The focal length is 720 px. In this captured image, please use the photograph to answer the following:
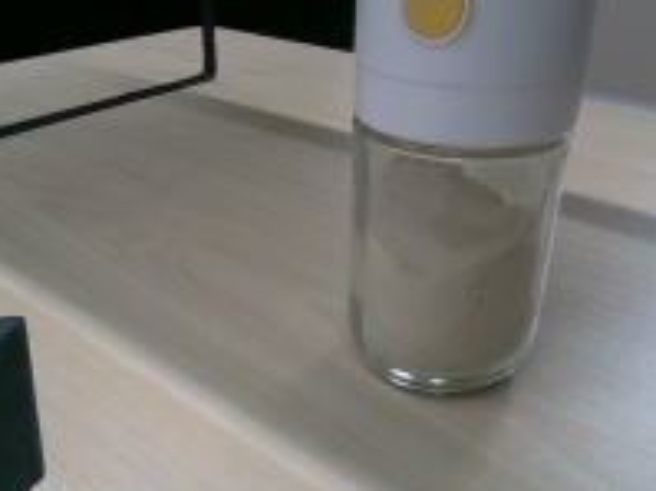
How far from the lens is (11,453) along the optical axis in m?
0.081

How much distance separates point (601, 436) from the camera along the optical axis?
22.9 cm

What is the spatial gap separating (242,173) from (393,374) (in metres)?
0.211

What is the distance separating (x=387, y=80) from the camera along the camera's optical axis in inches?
8.08

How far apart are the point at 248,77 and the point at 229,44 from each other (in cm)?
12.6

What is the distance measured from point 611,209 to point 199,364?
0.800ft

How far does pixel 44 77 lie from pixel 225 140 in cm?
22.5

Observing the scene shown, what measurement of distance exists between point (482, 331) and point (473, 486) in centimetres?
5.1

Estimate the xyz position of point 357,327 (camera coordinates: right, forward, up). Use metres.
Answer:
(0.011, 0.259, -0.030)

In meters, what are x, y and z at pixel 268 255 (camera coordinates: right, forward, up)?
(-0.028, 0.335, -0.005)

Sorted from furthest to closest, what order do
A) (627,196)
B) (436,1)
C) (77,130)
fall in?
(77,130)
(627,196)
(436,1)

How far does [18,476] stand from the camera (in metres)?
0.083

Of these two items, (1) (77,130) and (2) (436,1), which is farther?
(1) (77,130)

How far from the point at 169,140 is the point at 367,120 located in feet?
0.925

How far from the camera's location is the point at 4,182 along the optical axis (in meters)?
0.410

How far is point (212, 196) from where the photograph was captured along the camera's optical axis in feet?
1.300

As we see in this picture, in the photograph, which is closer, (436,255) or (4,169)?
(436,255)

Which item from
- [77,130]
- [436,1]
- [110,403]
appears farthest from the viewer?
[77,130]

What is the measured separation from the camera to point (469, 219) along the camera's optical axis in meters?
0.216

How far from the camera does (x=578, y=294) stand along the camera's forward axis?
0.308 meters

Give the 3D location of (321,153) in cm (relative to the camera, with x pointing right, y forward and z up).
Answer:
(-0.4, 45.7, 5.8)

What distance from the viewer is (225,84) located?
59.1 centimetres

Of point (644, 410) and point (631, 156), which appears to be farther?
point (631, 156)
